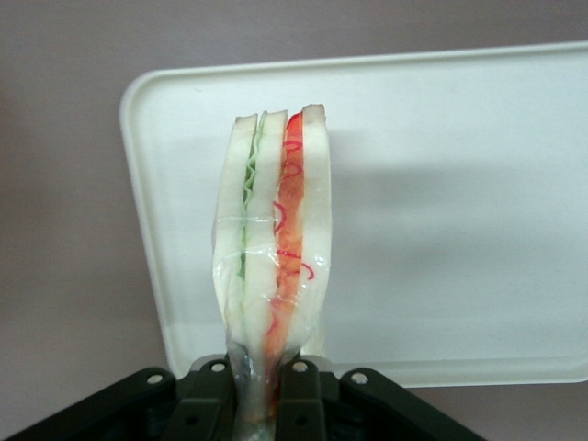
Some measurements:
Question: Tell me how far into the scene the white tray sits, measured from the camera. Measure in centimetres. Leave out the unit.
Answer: 26.1

